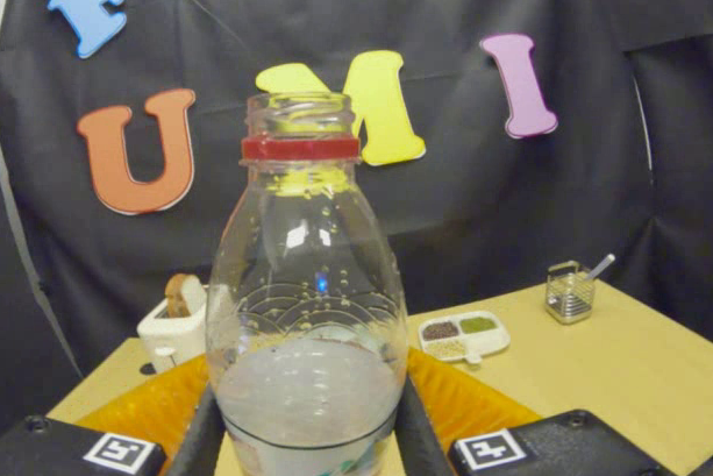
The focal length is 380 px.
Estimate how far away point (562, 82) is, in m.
0.79
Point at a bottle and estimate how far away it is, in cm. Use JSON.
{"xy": [307, 314], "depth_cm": 9.4}
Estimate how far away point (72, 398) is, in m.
0.54
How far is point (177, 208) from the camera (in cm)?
81.7
